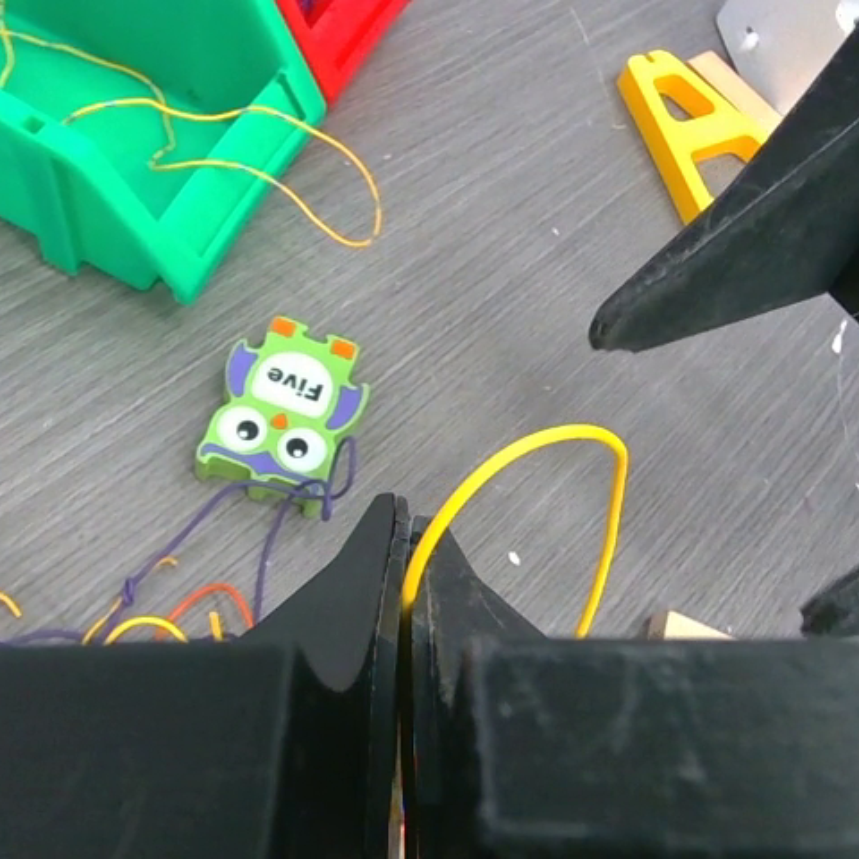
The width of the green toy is 5 centimeters.
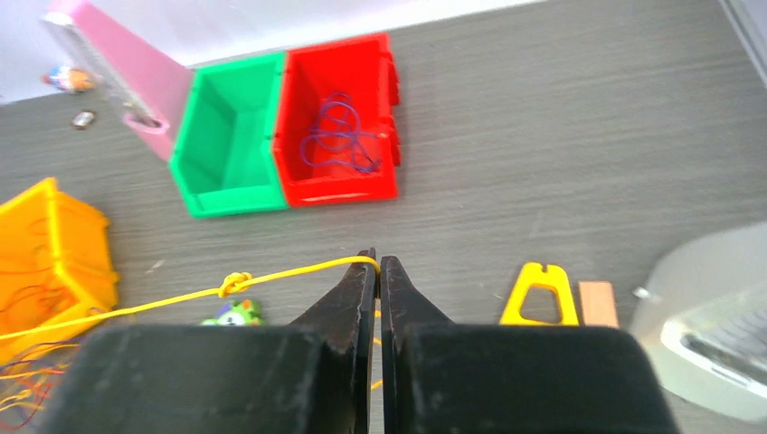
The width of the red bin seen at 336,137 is 12 centimeters.
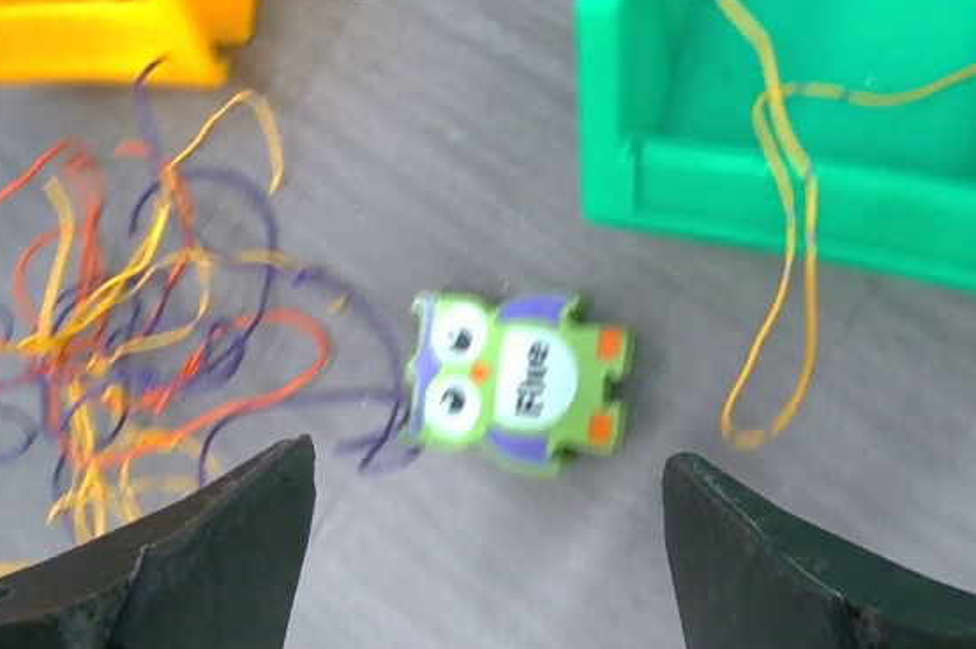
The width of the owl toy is 6 centimeters.
